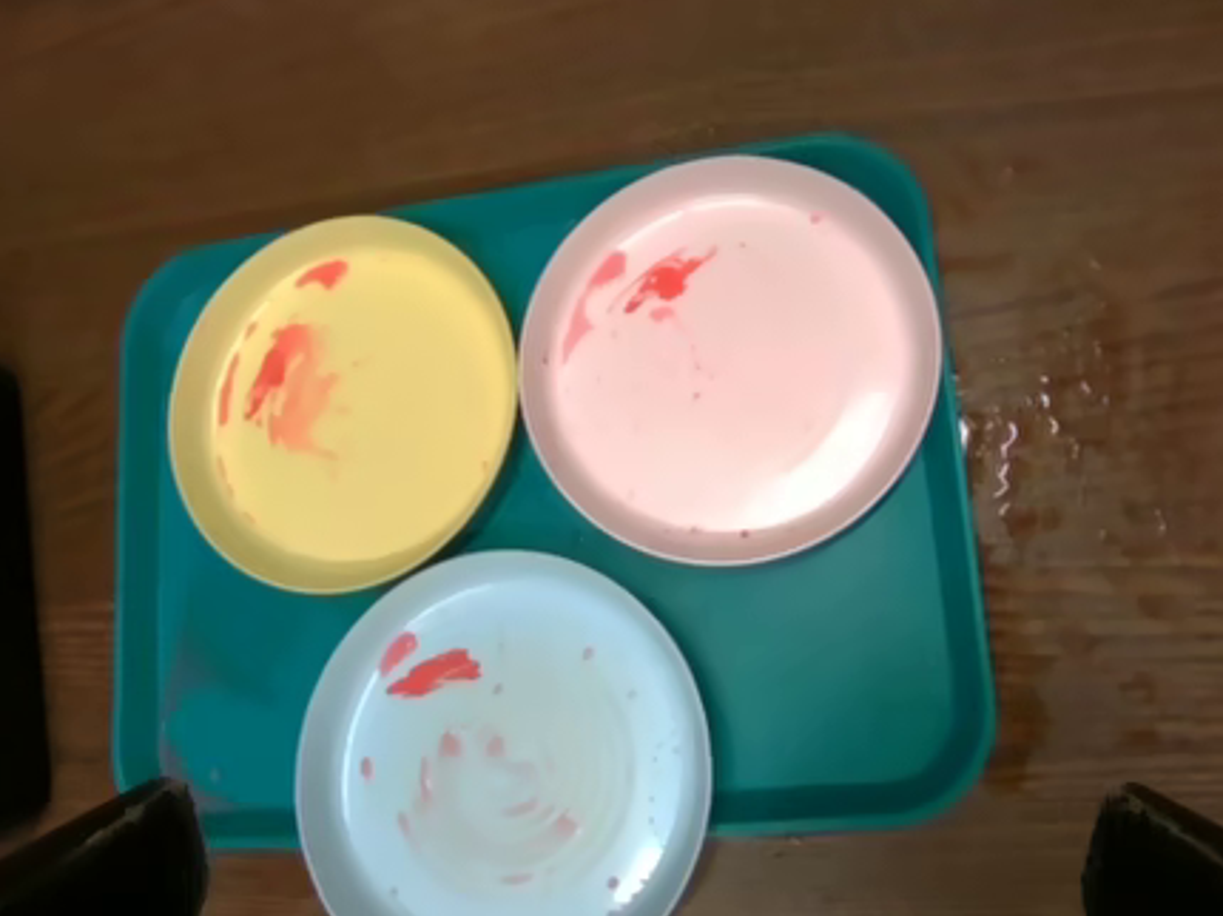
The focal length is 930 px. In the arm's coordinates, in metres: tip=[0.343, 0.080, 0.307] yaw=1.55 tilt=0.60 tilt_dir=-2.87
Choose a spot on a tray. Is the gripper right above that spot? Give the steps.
Tray: pixel (863, 698)
Going straight down, the gripper lands at: (785, 677)
Offset right in the picture ≈ 0.033 m
Offset up in the picture ≈ -0.008 m
Picture right, in the arm's axes = (cos(yaw), sin(yaw)) = (cos(1.55), sin(1.55)) = (0.021, 1.000)
Picture up, in the arm's axes = (-sin(yaw), cos(yaw)) = (-1.000, 0.021)
Move = offset right × picture right + offset up × picture up = 0.033 × (0.021, 1.000) + (-0.008) × (-1.000, 0.021) = (0.009, 0.033) m
Target = tip + move = (0.343, 0.080) + (0.009, 0.033) = (0.352, 0.113) m
Length of the move = √(0.009² + 0.033²) = 0.034 m
Lined up (within 0.02 m)? 0.034 ≥ 0.02, so no
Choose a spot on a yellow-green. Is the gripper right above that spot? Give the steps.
Yellow-green: pixel (342, 399)
Going straight down, the gripper lands at: (785, 677)
Offset right in the picture ≈ -0.217 m
Offset up in the picture ≈ 0.132 m
Picture right, in the arm's axes = (cos(yaw), sin(yaw)) = (cos(1.55), sin(1.55)) = (0.021, 1.000)
Picture up, in the arm's axes = (-sin(yaw), cos(yaw)) = (-1.000, 0.021)
Move = offset right × picture right + offset up × picture up = -0.217 × (0.021, 1.000) + 0.132 × (-1.000, 0.021) = (-0.137, -0.214) m
Target = tip + move = (0.343, 0.080) + (-0.137, -0.214) = (0.206, -0.134) m
Length of the move = √((-0.137)² + (-0.214)²) = 0.254 m
Lined up (within 0.02 m)? 0.254 ≥ 0.02, so no
